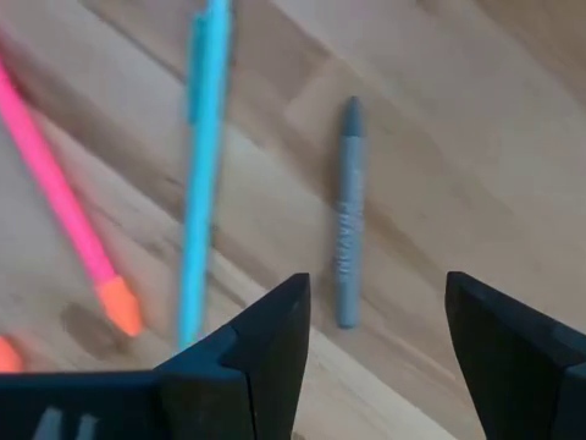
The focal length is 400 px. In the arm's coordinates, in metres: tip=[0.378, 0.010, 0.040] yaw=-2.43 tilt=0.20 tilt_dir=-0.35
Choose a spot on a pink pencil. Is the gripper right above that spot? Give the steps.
Pink pencil: at (45, 171)
Where the gripper would land: (385, 244)
Gap right in the picture: about -0.133 m
Gap up in the picture: about 0.028 m
Picture right, in the arm's axes = (cos(yaw), sin(yaw)) = (cos(-2.43), sin(-2.43)) = (-0.757, -0.653)
Picture up, in the arm's axes = (-sin(yaw), cos(yaw)) = (0.653, -0.757)
Move = gap right * picture right + gap up * picture up = -0.133 * (-0.757, -0.653) + 0.028 * (0.653, -0.757) = (0.119, 0.066) m
Target = tip + move = (0.378, 0.010) + (0.119, 0.066) = (0.497, 0.076) m
Distance to move = sqrt(0.119^2 + 0.066^2) = 0.136 m
Lined up (within 0.02 m)? 0.136 >= 0.02, so no
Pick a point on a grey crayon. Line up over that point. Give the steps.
Grey crayon: at (347, 209)
Where the gripper would land: (385, 244)
Gap right in the picture: about -0.015 m
Gap up in the picture: about 0.014 m
Picture right, in the arm's axes = (cos(yaw), sin(yaw)) = (cos(-2.43), sin(-2.43)) = (-0.757, -0.653)
Picture up, in the arm's axes = (-sin(yaw), cos(yaw)) = (0.653, -0.757)
Move = gap right * picture right + gap up * picture up = -0.015 * (-0.757, -0.653) + 0.014 * (0.653, -0.757) = (0.020, -0.001) m
Target = tip + move = (0.378, 0.010) + (0.020, -0.001) = (0.398, 0.009) m
Distance to move = sqrt(0.020^2 + (-0.001)^2) = 0.02002 m
Already lined up (within 0.02 m)? 0.02002 >= 0.02, so no
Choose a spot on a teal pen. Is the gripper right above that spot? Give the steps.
Teal pen: at (202, 171)
Where the gripper would land: (385, 244)
Gap right in the picture: about -0.069 m
Gap up in the picture: about 0.029 m
Picture right, in the arm's axes = (cos(yaw), sin(yaw)) = (cos(-2.43), sin(-2.43)) = (-0.757, -0.653)
Picture up, in the arm's axes = (-sin(yaw), cos(yaw)) = (0.653, -0.757)
Move = gap right * picture right + gap up * picture up = -0.069 * (-0.757, -0.653) + 0.029 * (0.653, -0.757) = (0.071, 0.023) m
Target = tip + move = (0.378, 0.010) + (0.071, 0.023) = (0.449, 0.033) m
Distance to move = sqrt(0.071^2 + 0.023^2) = 0.075 m
Lined up (within 0.02 m)? 0.075 >= 0.02, so no
